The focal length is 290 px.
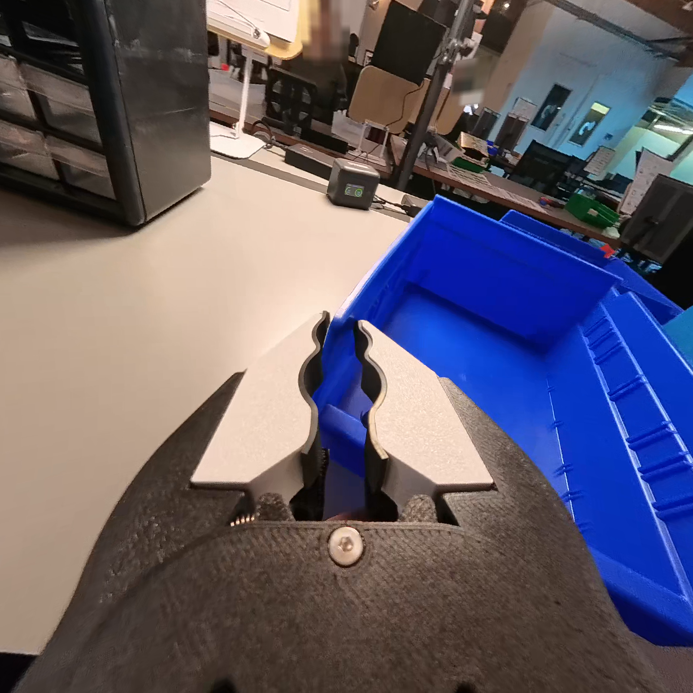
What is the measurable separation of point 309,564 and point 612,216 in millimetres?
2687

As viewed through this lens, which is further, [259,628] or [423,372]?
[423,372]

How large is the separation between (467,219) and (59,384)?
372 millimetres

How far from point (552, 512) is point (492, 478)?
0.48 inches

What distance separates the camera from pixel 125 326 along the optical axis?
0.209 meters

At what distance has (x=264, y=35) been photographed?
477 millimetres

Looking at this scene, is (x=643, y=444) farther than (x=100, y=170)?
No

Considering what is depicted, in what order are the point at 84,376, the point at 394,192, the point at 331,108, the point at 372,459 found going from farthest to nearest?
1. the point at 331,108
2. the point at 394,192
3. the point at 84,376
4. the point at 372,459

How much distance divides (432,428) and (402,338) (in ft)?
0.698

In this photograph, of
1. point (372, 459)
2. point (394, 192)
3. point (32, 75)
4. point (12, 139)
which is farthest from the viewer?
point (394, 192)

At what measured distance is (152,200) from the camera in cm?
28.9

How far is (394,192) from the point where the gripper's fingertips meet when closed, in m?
0.608

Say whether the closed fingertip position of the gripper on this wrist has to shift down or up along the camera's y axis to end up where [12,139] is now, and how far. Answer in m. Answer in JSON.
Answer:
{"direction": "up", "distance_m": 0.159}

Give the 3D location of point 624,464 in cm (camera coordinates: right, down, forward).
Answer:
(17.9, 7.6, 18.7)

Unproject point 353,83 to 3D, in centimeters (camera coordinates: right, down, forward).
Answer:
(4.9, -182.8, 201.9)

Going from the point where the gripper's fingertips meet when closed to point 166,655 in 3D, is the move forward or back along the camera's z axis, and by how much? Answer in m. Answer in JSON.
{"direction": "back", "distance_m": 0.114}

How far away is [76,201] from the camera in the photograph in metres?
0.269

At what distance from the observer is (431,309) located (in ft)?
1.115

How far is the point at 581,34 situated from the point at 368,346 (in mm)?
8040

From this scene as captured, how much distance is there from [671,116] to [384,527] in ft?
27.481

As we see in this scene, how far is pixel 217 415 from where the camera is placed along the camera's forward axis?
0.080 metres

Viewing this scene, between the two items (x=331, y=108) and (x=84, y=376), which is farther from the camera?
(x=331, y=108)

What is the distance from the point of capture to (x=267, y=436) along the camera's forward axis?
0.244 ft

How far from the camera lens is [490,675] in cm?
3.8

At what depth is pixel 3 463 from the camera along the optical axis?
0.138 meters

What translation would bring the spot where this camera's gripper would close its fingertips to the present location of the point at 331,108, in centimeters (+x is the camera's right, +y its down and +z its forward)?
(-9.1, -148.5, 167.6)

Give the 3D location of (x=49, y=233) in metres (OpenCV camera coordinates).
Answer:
(-0.257, -0.098, 0.252)
